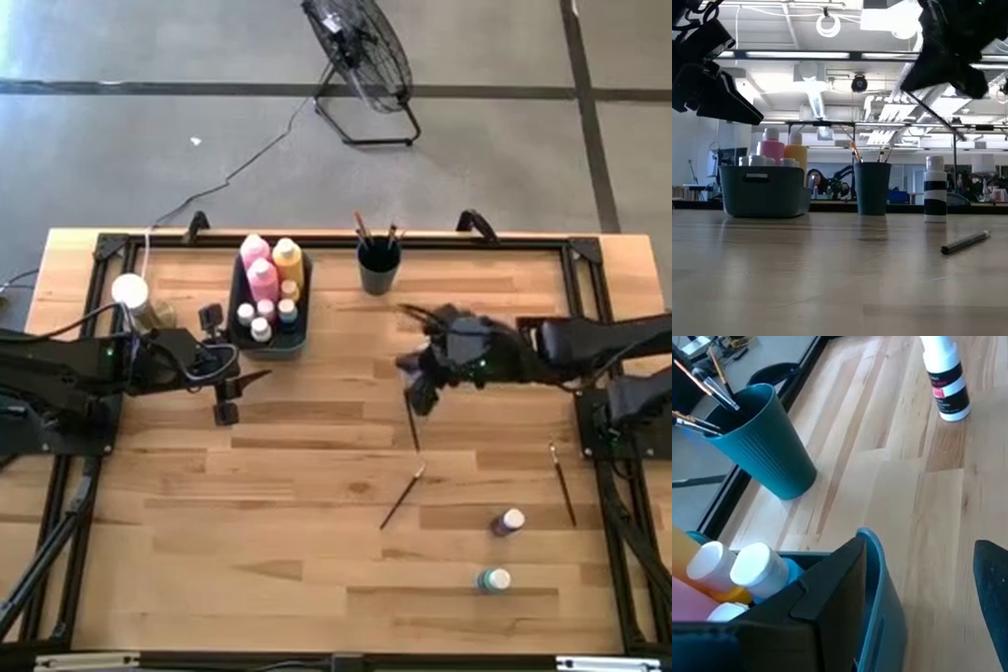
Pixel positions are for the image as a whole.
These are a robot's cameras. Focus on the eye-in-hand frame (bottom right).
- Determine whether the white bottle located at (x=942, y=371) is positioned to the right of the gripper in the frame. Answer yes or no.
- Yes.
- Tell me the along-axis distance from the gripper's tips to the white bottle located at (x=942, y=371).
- Around 0.247 metres forward.
